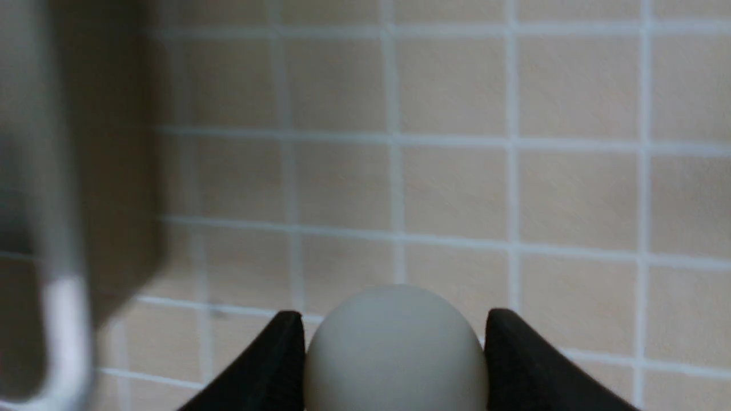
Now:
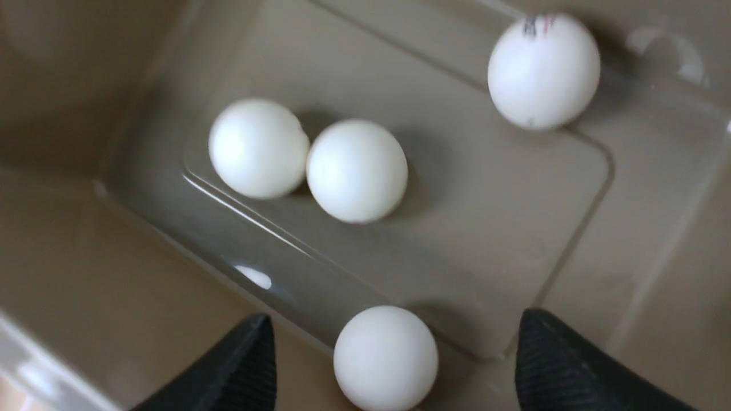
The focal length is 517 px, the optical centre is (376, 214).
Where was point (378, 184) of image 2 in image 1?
out of view
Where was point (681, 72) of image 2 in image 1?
out of view
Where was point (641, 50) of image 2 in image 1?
out of view
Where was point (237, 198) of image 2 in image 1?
out of view
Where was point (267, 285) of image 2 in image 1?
out of view
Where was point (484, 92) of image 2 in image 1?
out of view
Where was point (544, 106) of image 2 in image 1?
out of view
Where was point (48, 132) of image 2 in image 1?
out of view
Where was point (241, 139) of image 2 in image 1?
out of view
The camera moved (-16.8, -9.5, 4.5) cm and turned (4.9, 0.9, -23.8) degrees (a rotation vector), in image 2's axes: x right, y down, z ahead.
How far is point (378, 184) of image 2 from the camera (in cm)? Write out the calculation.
Match in image 1: out of view, so can't triangulate
Estimated depth: about 19.1 cm
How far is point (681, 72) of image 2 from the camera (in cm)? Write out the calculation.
Match in image 1: out of view, so can't triangulate
Estimated depth: about 20.2 cm
